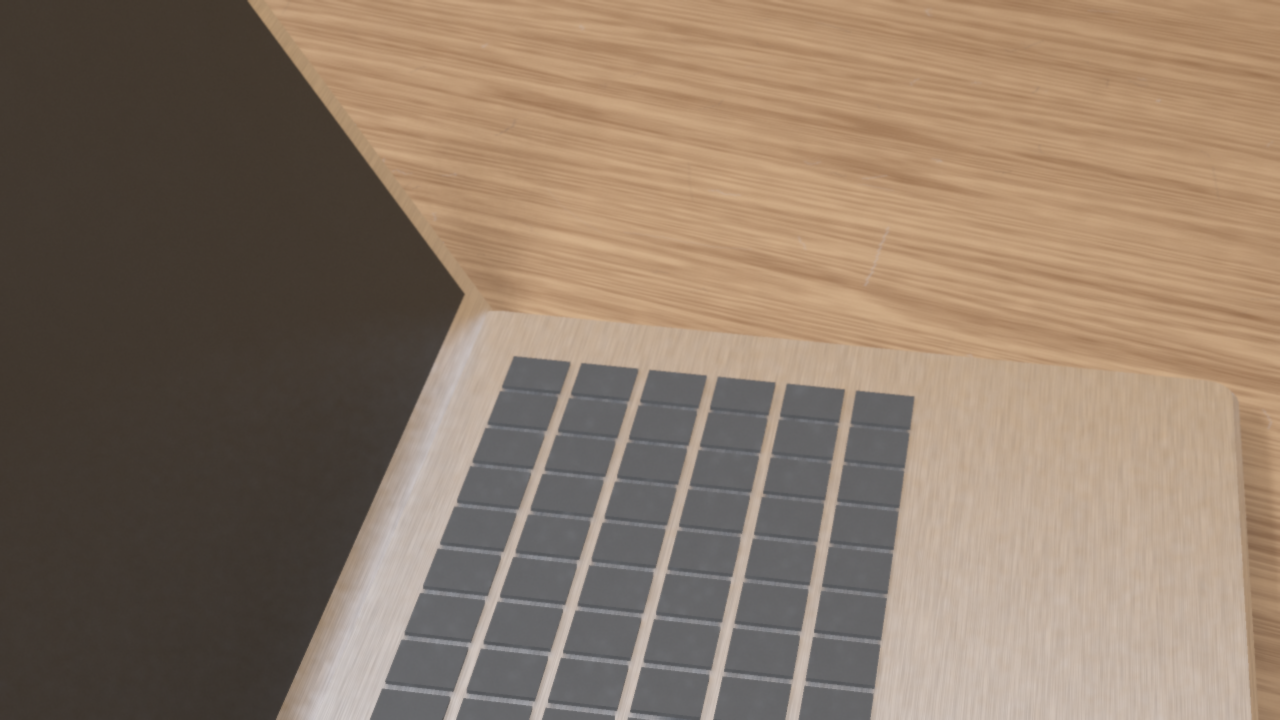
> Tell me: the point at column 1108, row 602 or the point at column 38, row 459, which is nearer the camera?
The point at column 38, row 459.
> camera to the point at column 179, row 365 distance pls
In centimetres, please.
61.7cm.
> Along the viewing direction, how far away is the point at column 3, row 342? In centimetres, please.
56.4cm.
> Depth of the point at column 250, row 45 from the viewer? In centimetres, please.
71.1cm.
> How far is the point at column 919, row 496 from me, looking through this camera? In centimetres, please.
68.7cm.
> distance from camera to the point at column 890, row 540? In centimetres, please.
66.8cm.
